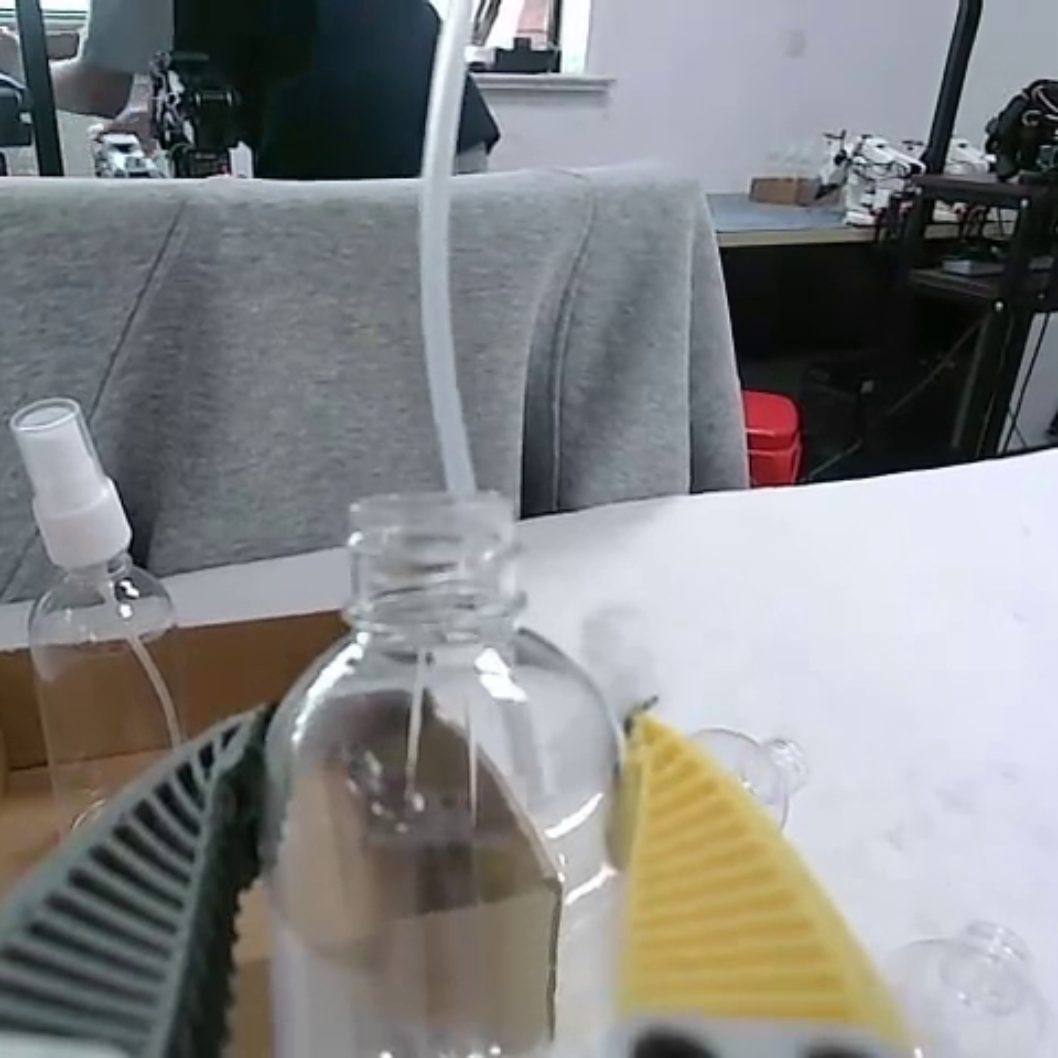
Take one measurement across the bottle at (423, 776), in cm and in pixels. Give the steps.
True span ≈ 3.9 cm
Opposite edges: (267, 776), (618, 776)
Span in the image = 618 − 267 = 351 px
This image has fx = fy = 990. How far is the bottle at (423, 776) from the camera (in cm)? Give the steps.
Depth = focal length × true span ÷ span in the image = 990 × 3.9 ÷ 351 = 11.0 cm
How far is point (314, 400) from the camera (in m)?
0.497
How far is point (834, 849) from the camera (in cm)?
31.9
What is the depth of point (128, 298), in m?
0.452
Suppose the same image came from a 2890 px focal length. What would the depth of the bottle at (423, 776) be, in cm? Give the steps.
Depth = focal length × true span ÷ span in the image = 2890 × 3.9 ÷ 351 = 32.1 cm
